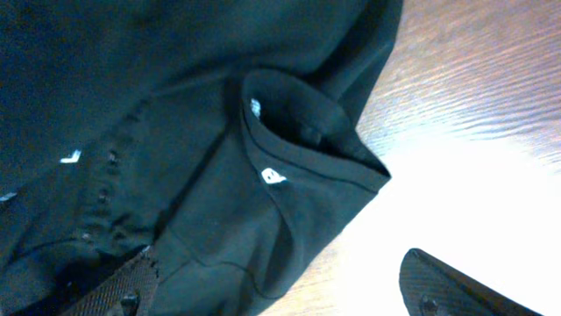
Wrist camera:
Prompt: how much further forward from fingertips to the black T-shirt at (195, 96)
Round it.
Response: Approximately 15 cm.

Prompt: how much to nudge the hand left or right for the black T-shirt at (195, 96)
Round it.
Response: Left by 6 cm.

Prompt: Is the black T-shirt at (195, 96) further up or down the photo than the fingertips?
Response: Up.

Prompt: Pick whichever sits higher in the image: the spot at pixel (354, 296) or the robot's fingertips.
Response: The robot's fingertips.

